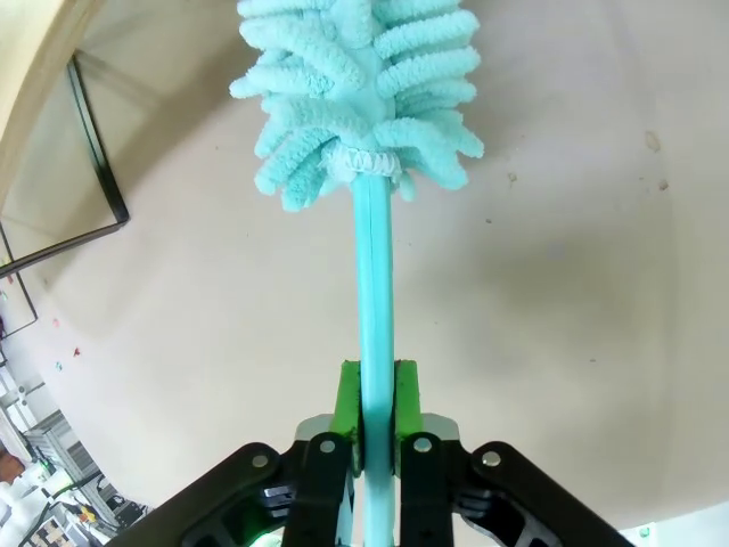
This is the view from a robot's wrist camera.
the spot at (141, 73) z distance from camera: 26.6 centimetres
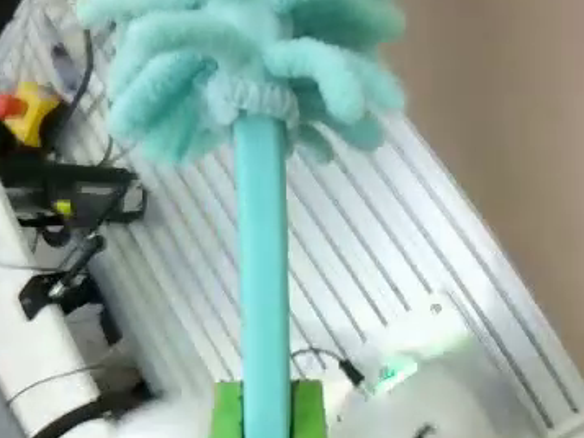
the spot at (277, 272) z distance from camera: 11.6 centimetres
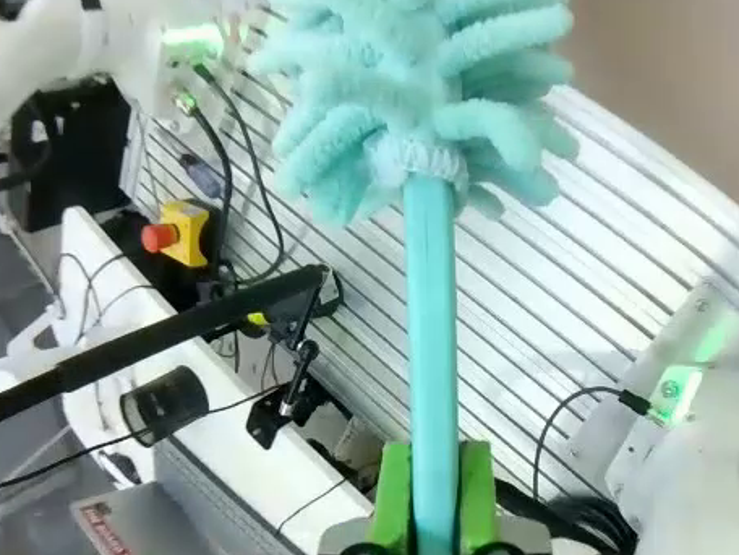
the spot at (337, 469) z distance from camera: 68.0 centimetres
